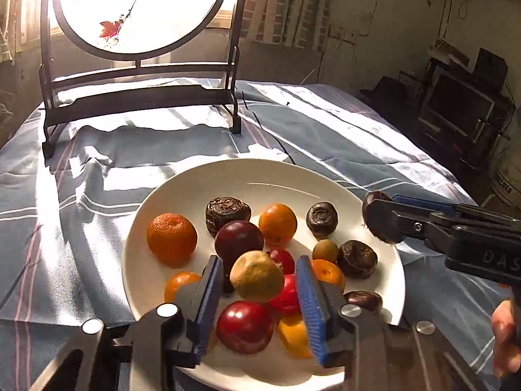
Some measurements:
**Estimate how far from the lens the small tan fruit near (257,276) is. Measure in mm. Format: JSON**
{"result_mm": 118}

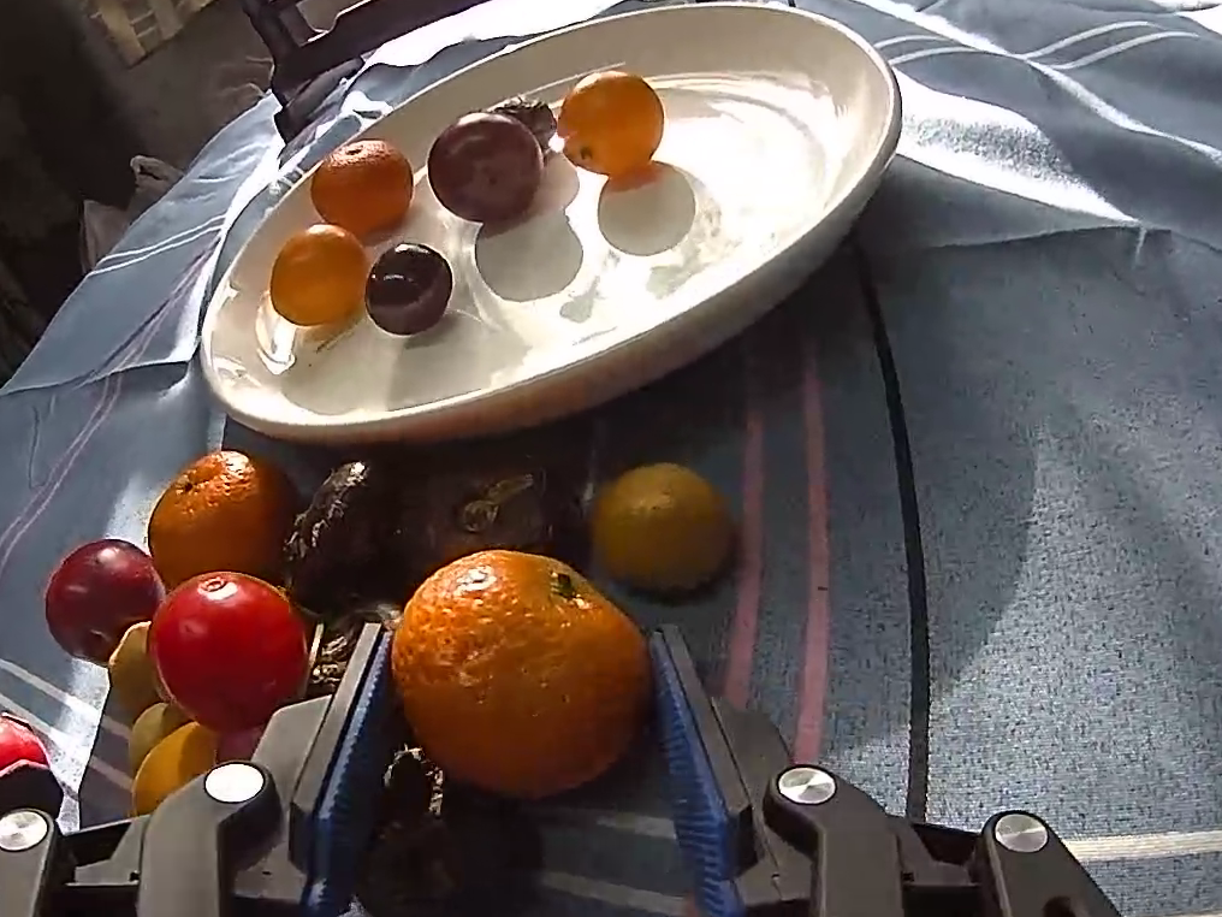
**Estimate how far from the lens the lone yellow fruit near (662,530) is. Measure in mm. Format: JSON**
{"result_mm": 134}

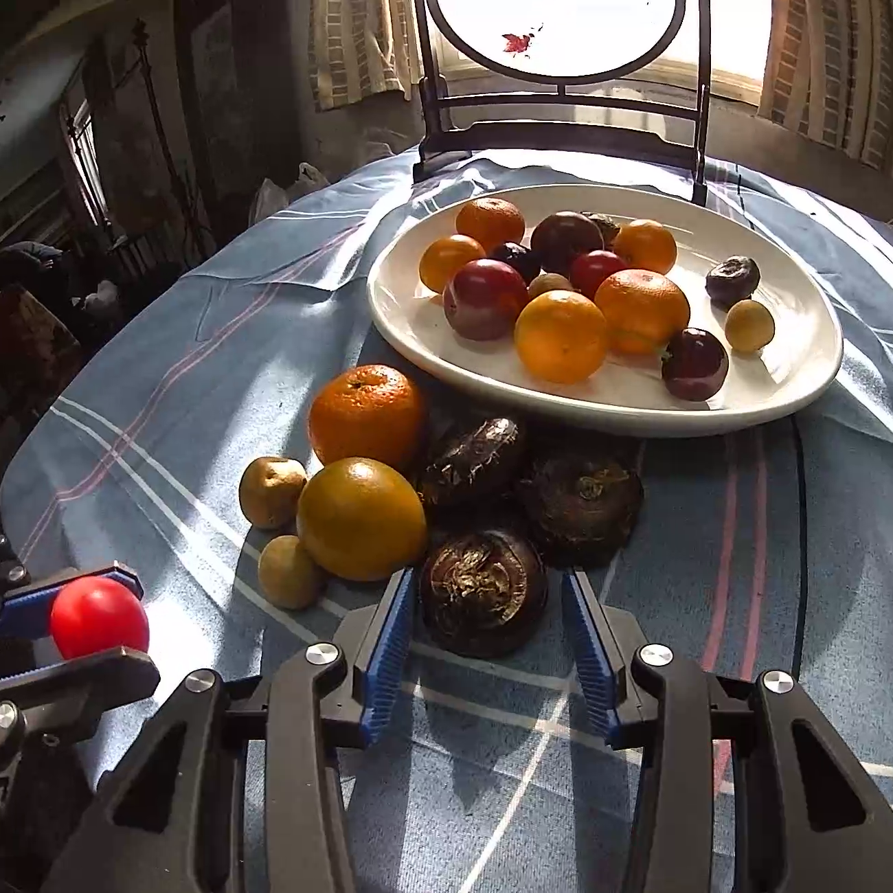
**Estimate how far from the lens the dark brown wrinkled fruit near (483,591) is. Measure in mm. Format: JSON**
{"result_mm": 108}

